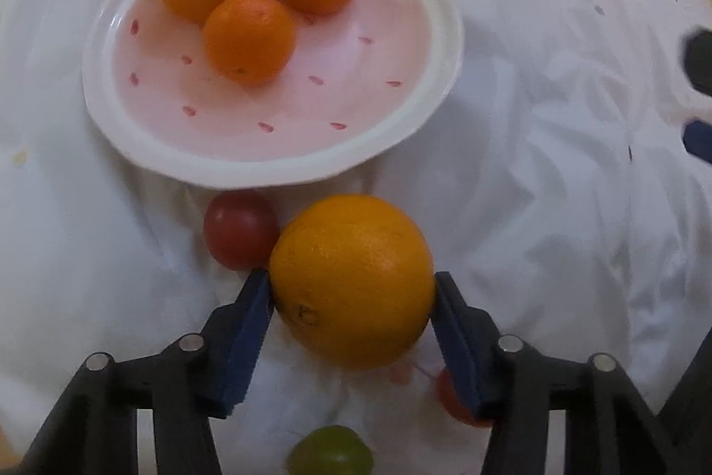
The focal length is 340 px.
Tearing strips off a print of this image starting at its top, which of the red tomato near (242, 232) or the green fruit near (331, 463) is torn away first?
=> The red tomato.
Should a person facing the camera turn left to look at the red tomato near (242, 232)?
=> No.
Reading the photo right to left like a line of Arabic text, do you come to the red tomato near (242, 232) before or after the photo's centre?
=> After.
